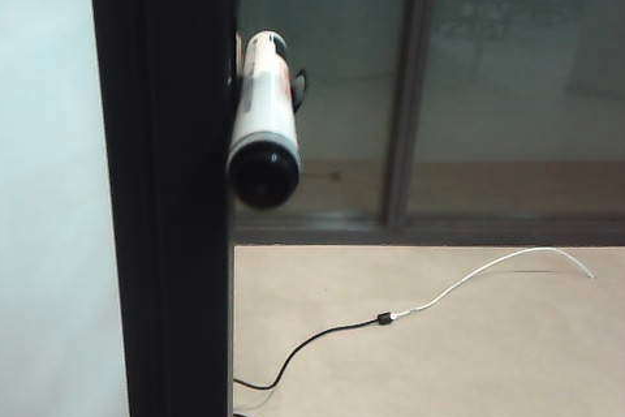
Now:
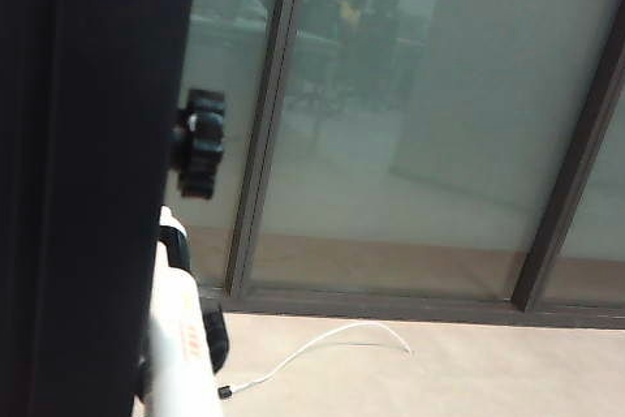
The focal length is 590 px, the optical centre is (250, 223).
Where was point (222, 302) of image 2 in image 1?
[377, 235]
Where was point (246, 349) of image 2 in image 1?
[406, 279]
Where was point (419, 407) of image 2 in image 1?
[603, 334]
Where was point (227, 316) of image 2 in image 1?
[384, 248]
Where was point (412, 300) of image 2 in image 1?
[593, 224]
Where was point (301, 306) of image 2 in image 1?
[464, 236]
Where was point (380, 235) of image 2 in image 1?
[552, 154]
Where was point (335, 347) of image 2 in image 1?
[504, 275]
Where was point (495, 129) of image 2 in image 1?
out of view
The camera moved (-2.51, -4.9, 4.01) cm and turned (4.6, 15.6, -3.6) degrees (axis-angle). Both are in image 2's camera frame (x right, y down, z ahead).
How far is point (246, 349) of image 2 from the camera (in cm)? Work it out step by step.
In image 1: (406, 279)
Lens distortion: small
Without the rotation = (406, 279) rotated by (-4.6, -15.6, 3.6) degrees = (238, 329)
Parallax in y = 329 − 349 = -20 px
Pixels from centre = 329 − 223 = 106 px
Depth = (focal length × move down − pixels from centre × move ahead) / parallax = (590 × (-4.9) − 106 × 4.01) / (-20) = (-2891 − 425.06) / (-20) = -3316.06 / (-20) = 165.8 cm
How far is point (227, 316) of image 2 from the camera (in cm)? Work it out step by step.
In image 1: (384, 248)
Lens distortion: small
Without the rotation = (384, 248) rotated by (-4.6, -15.6, 3.6) degrees = (218, 298)
Parallax in y = 298 − 316 = -18 px
Pixels from centre = 298 − 223 = 75 px
Depth = (focal length × move down − pixels from centre × move ahead) / parallax = (590 × (-4.9) − 75 × 4.01) / (-18) = (-2891 − 300.75) / (-18) = -3191.75 / (-18) = 177.3 cm
